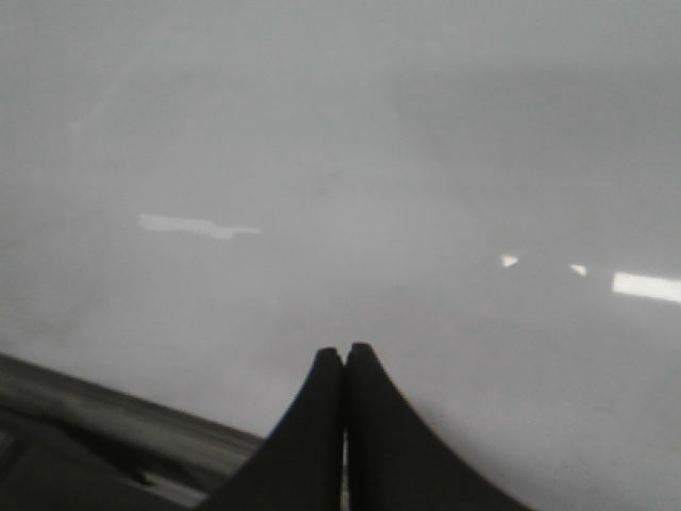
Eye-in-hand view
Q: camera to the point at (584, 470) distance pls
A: 6.2 inches.
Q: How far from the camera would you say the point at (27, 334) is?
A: 9.2 inches.
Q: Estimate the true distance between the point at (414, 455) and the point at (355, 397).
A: 0.8 inches.
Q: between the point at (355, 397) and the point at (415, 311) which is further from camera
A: The point at (415, 311).
